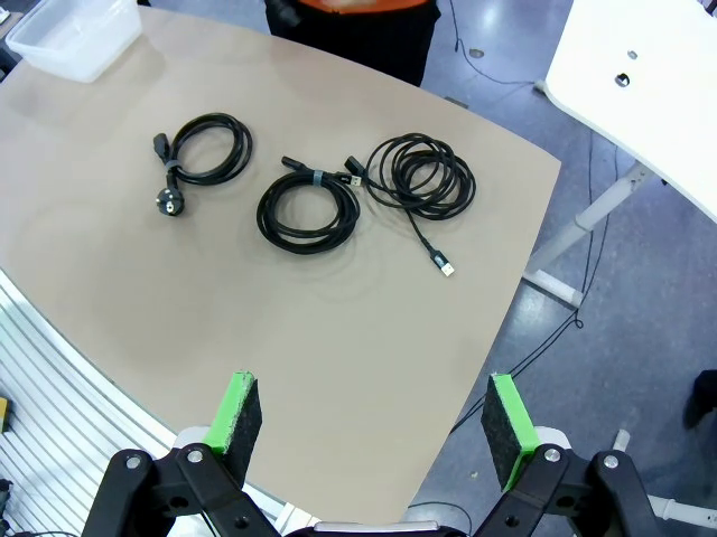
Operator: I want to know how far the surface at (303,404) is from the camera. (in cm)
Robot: Estimated at 45.2 centimetres.
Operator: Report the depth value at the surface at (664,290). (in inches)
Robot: 56.6 inches, roughly.
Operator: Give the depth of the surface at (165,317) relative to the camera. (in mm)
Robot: Close to 477 millimetres.
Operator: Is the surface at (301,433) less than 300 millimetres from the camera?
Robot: no
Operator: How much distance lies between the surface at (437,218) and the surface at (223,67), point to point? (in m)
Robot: approx 0.445 metres
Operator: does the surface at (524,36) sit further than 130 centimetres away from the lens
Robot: yes
